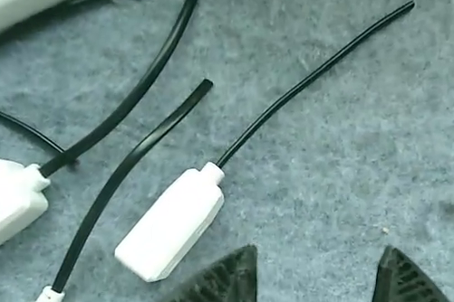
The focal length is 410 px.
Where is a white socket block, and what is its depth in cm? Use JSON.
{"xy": [170, 222], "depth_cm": 17.1}
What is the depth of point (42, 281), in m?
0.19
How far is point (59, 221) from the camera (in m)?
0.20
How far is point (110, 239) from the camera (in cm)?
19.6
